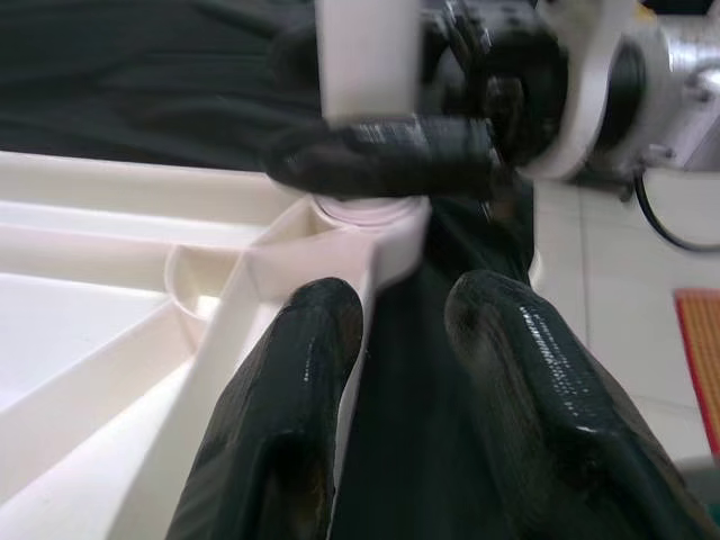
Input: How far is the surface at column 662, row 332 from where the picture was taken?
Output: About 90.3 centimetres from the camera.
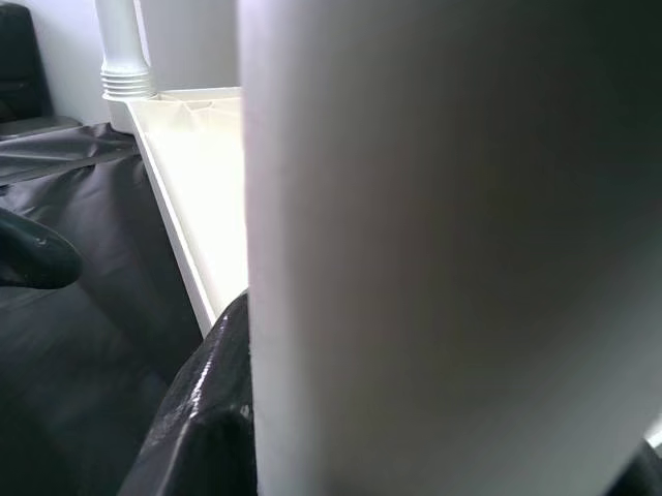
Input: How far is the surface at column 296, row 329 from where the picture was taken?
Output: About 6.0 centimetres from the camera.
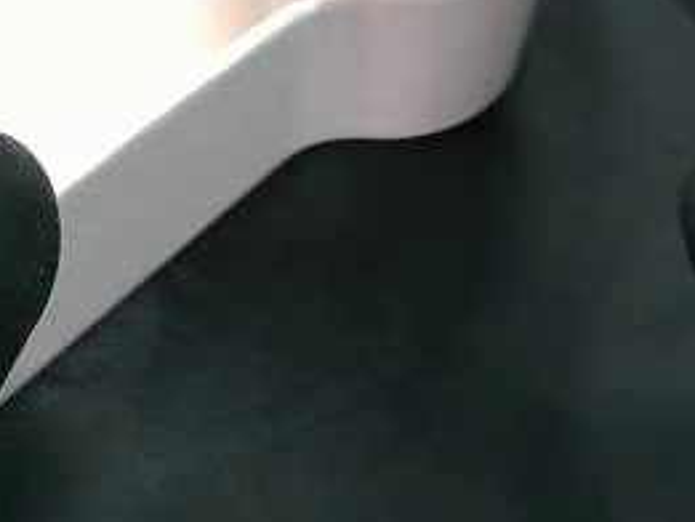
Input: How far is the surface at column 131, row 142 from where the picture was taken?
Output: About 13.9 centimetres from the camera.
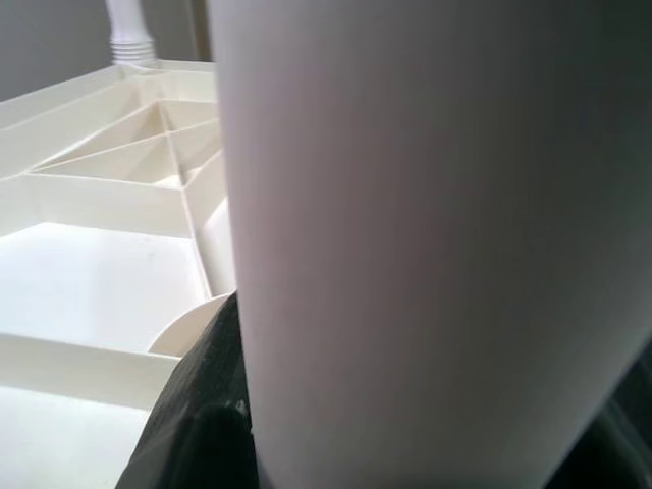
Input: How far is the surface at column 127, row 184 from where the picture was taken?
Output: About 23.6 centimetres from the camera.
